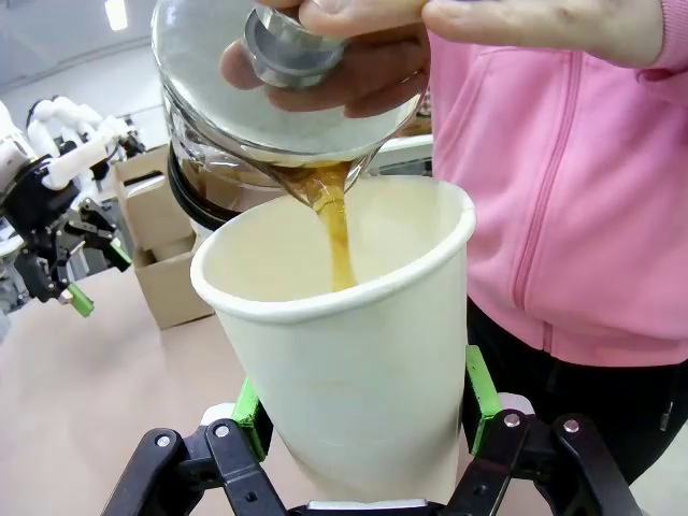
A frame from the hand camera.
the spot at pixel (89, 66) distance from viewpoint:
454.3 centimeters.
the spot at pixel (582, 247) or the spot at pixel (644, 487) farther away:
The spot at pixel (644, 487).
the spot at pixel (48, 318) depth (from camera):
56.6 centimeters.
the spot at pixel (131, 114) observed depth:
510.4 centimeters.
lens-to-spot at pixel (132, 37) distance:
448.7 centimeters.
